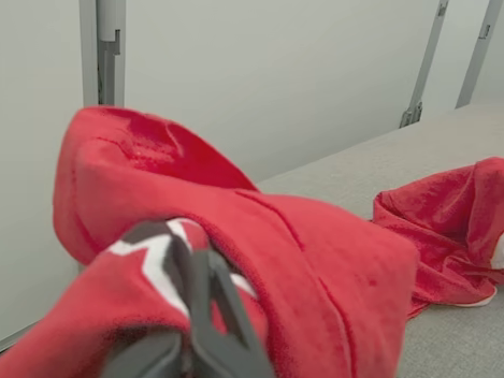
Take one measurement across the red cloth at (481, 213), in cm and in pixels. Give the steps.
Actual size ≈ 12.3 cm
Endpoints: (477, 162), (488, 301)
Apparent size = sqrt((488 - 477)^2 + (301 - 162)^2) = 139 px
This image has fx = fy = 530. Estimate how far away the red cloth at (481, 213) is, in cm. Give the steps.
Depth = focal length * actual size / apparent size = 530 * 12.3 / 139 = 46.9 cm
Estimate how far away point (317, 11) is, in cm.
101.1
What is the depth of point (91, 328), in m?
0.08
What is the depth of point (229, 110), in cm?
96.0
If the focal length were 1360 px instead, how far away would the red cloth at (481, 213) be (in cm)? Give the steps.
Depth = focal length * actual size / apparent size = 1360 * 12.3 / 139 = 120.3 cm
